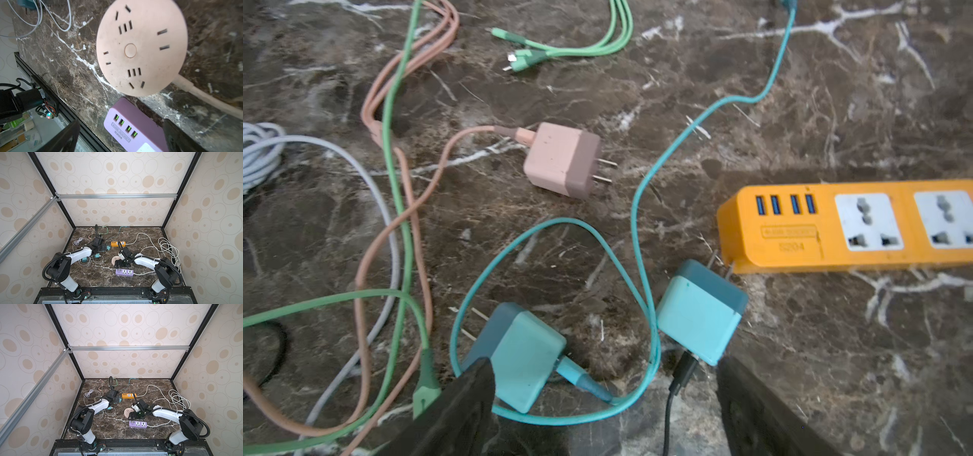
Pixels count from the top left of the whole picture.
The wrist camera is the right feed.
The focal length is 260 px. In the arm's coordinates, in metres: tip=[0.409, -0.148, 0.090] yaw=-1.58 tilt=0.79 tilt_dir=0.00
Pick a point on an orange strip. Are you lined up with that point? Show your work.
Orange strip: pixel (835, 229)
Going straight down, the gripper lands at: (603, 351)
Offset right in the picture ≈ 0.143 m
Offset up in the picture ≈ 0.066 m
Picture right, in the arm's axes = (cos(yaw), sin(yaw)) = (cos(-1.58), sin(-1.58)) = (-0.009, -1.000)
Picture up, in the arm's axes = (-sin(yaw), cos(yaw)) = (1.000, -0.009)
Move = offset right × picture right + offset up × picture up = 0.143 × (-0.009, -1.000) + 0.066 × (1.000, -0.009) = (0.065, -0.144) m
New position = tip + move = (0.409, -0.148) + (0.065, -0.144) = (0.474, -0.292) m
Length of the move = √(0.065² + (-0.144)²) = 0.158 m
Lined up (within 0.02 m)? 0.158 ≥ 0.02, so no
